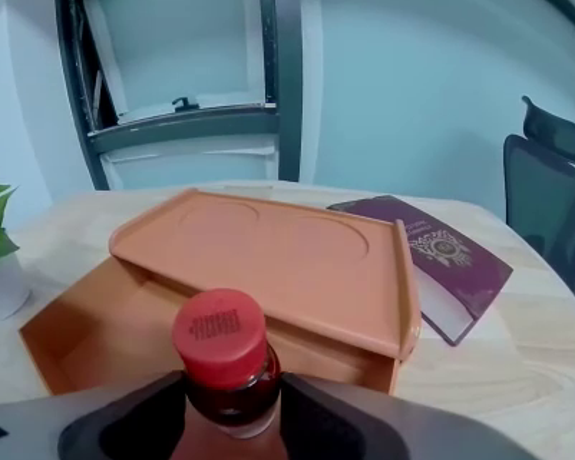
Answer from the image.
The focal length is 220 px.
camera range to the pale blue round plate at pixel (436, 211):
Pale blue round plate not found
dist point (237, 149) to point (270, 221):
74.7 cm
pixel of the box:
(116, 320)
